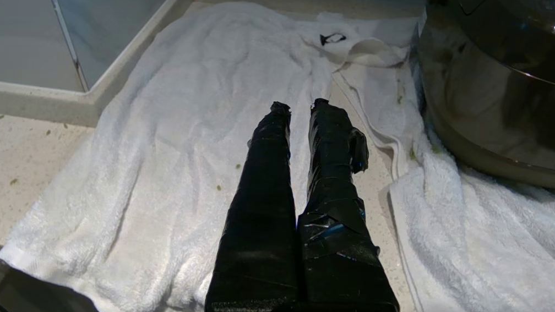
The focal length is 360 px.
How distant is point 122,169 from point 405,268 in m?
0.318

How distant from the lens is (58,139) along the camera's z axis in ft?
1.444

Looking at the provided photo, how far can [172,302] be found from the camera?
1.057 ft

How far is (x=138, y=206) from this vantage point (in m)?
0.379

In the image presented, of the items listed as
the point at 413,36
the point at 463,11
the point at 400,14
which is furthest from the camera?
the point at 400,14

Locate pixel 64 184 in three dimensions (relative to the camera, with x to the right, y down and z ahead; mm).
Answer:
(-240, 32, 389)

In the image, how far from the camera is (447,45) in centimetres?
40.4

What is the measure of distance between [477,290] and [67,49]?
488 millimetres

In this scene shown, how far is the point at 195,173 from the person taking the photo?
415mm

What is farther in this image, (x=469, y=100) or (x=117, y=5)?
(x=117, y=5)

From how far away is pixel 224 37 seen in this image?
64.3 centimetres

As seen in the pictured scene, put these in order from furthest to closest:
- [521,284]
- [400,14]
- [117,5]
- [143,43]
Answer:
[400,14] → [143,43] → [117,5] → [521,284]

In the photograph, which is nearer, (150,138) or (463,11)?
(463,11)

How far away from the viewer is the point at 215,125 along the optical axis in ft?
1.563

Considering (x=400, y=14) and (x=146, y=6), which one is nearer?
(x=146, y=6)

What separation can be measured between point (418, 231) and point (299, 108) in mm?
229

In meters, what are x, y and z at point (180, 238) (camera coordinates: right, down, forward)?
(-0.098, 0.083, 0.357)

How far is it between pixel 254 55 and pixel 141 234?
0.370 m

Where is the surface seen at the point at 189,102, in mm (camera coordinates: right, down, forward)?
(-127, -76, 505)

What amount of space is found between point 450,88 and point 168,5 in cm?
50.6

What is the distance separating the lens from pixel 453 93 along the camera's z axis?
0.394 metres

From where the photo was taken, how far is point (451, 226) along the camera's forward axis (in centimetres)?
37.9

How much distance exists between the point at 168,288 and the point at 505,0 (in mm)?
396
